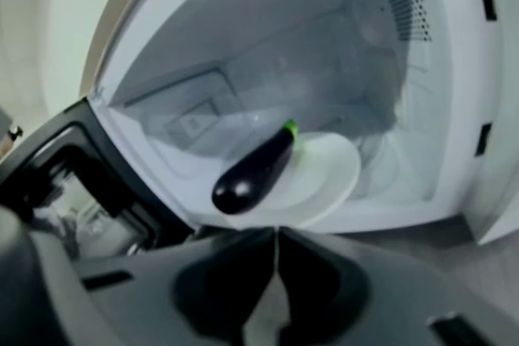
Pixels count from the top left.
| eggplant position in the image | <254, 175> |
